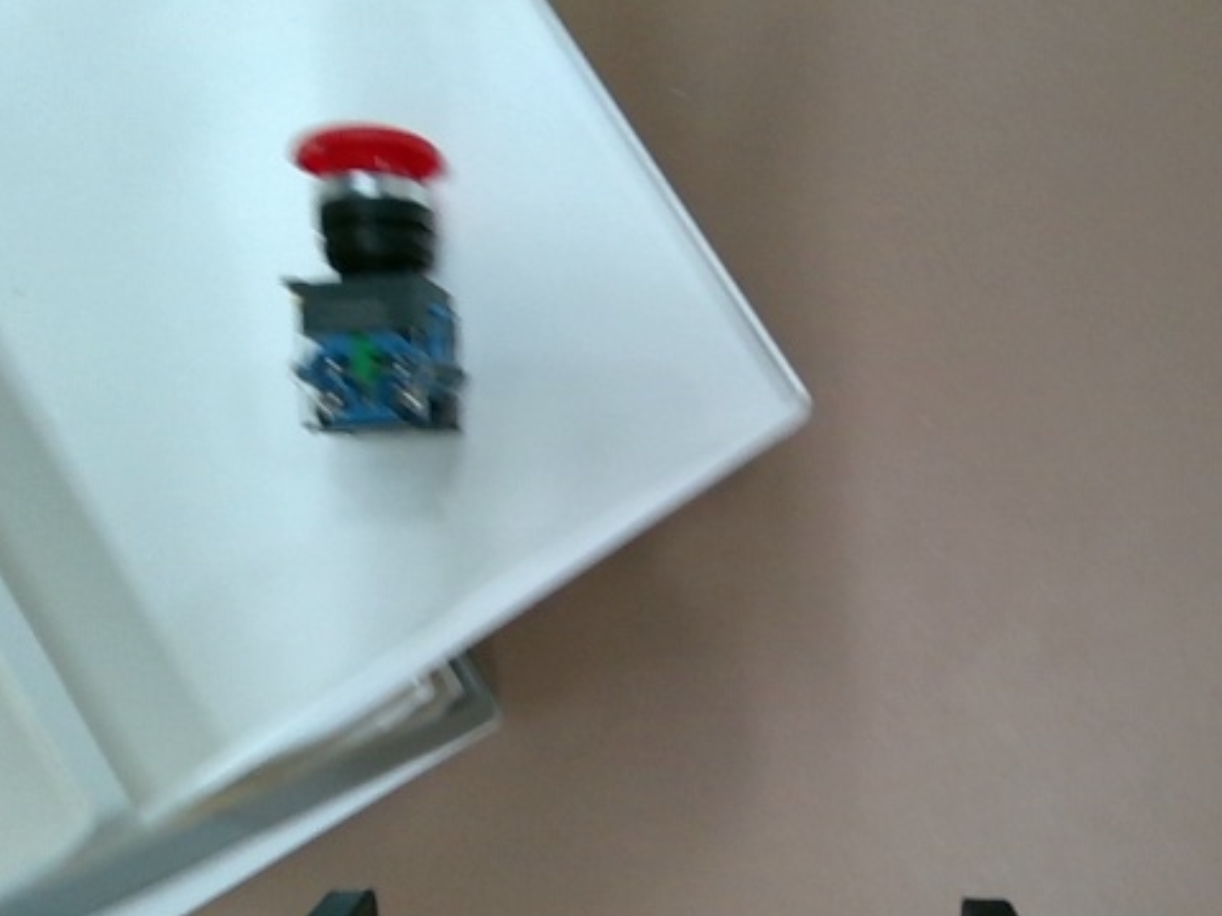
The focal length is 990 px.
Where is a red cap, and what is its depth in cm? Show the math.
Pixel: (343, 149)
Edge pixels: (297, 147), (440, 155)
Span in pixels = √((440 - 297)² + (155 - 147)²) = 143 px
Actual span ≈ 3.6 cm
Distance from the camera = focal length × actual span / span in pixels = 990 × 3.6 / 143 = 24.9 cm
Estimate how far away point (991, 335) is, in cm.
40.6
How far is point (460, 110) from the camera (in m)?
0.28
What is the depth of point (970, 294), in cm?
40.7
